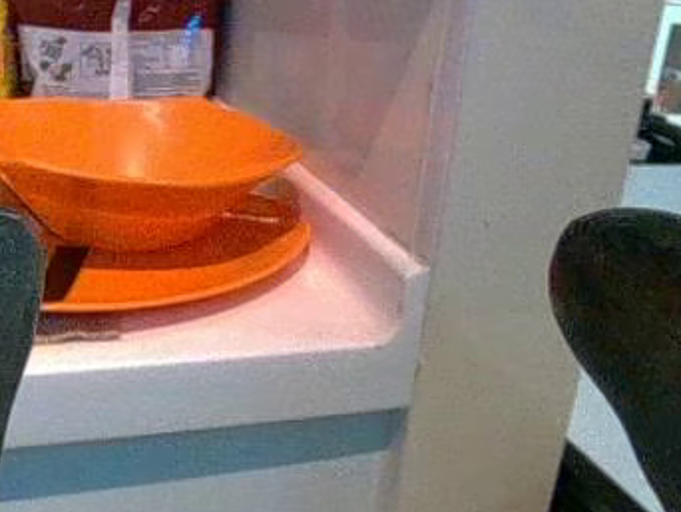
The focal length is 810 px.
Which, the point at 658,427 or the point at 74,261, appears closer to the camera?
the point at 658,427

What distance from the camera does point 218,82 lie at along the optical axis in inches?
25.92

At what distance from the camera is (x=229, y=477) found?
14.82 inches

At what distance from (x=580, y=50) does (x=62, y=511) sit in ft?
0.969

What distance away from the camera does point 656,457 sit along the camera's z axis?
91 mm

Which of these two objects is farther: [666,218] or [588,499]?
[588,499]

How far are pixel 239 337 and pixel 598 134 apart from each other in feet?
0.585

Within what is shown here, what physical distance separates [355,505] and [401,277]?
123 mm

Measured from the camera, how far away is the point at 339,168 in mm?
438

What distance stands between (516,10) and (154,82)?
36.2cm

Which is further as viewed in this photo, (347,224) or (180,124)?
(180,124)

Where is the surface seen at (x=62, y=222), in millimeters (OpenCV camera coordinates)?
(-139, -17, 391)

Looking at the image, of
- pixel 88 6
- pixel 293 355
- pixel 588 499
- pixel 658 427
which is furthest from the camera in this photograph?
pixel 88 6

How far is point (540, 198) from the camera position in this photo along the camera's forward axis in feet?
1.195

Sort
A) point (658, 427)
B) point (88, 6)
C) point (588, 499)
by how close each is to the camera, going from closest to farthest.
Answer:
point (658, 427)
point (588, 499)
point (88, 6)

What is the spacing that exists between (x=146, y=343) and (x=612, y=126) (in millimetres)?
221

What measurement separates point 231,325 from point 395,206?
0.094 m

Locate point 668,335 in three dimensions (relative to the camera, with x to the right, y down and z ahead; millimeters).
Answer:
(32, 8, 86)

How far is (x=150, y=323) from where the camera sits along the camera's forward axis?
0.354 m

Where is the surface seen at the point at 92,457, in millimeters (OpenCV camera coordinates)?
(-107, 86, 345)

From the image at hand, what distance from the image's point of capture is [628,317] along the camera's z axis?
0.093 m

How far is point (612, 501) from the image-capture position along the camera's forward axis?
421 mm

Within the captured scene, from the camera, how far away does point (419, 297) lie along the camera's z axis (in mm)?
363
